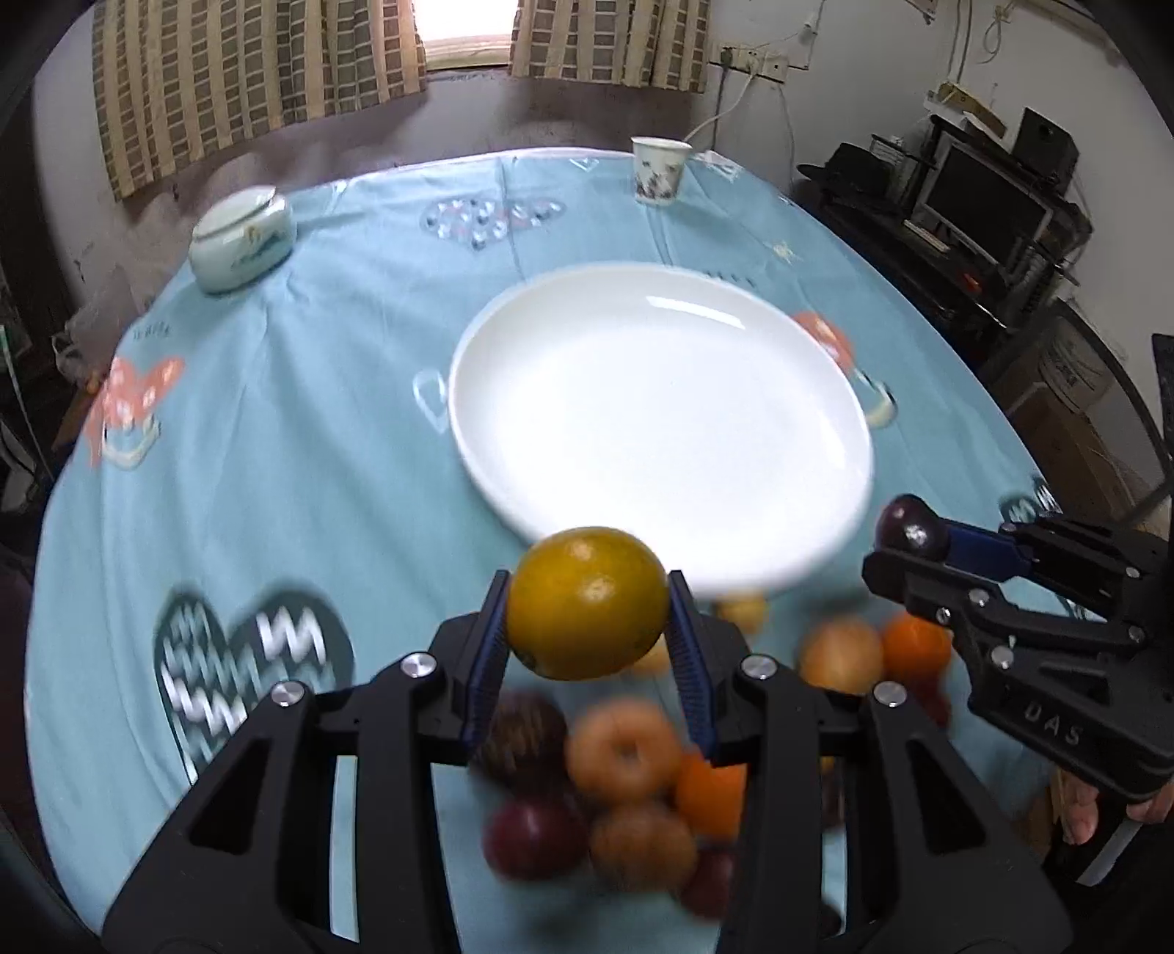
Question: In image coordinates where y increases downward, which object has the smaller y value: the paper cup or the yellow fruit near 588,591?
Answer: the paper cup

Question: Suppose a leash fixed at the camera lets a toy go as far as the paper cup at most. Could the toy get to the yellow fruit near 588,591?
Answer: yes

